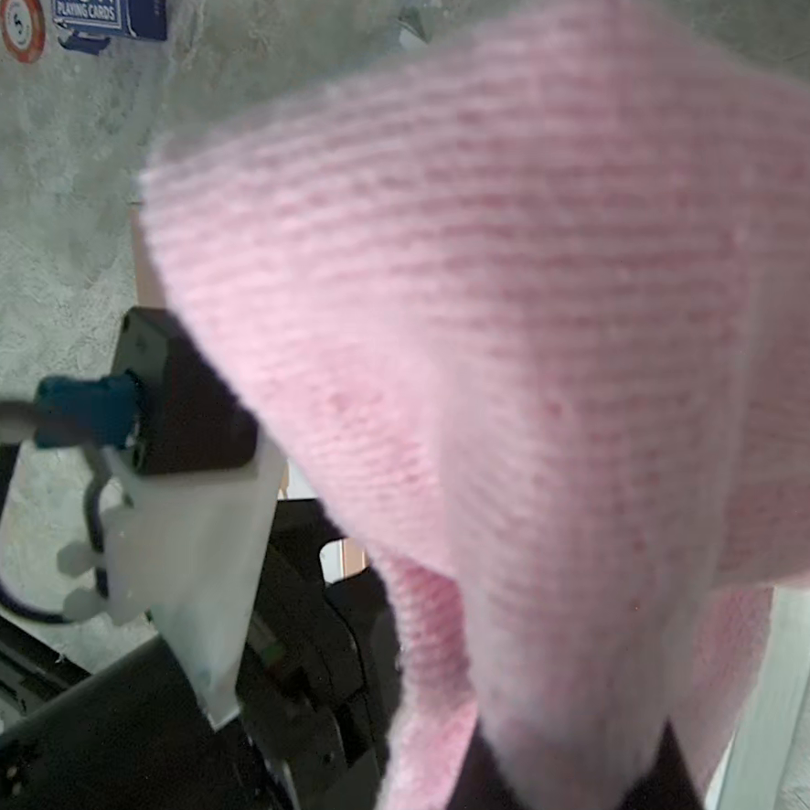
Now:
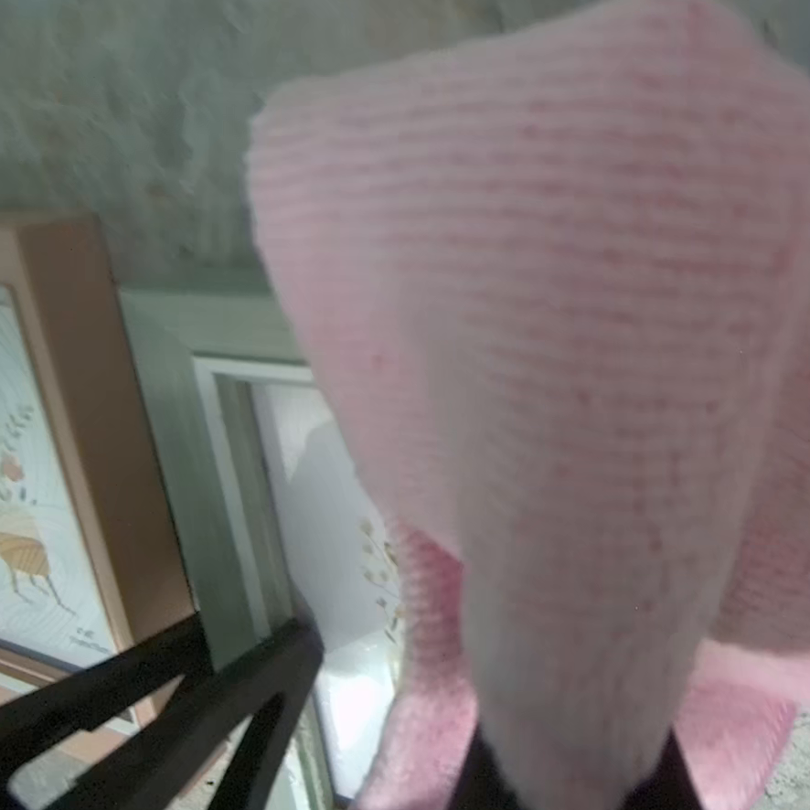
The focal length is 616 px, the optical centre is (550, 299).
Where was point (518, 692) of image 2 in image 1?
moved
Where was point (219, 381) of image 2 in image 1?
hidden
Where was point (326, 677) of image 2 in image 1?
hidden
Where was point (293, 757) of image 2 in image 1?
hidden
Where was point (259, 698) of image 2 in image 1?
hidden
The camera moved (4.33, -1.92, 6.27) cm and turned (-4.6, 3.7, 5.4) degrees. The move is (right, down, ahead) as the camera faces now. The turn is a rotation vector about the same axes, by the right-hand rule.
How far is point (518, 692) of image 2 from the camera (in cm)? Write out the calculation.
Same point in image 1: it moved, so can't triangulate
Depth by eye ~ 6.2 cm
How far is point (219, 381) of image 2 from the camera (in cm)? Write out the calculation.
Same point in image 1: hidden, so can't triangulate
Depth by eye ~ 15.6 cm
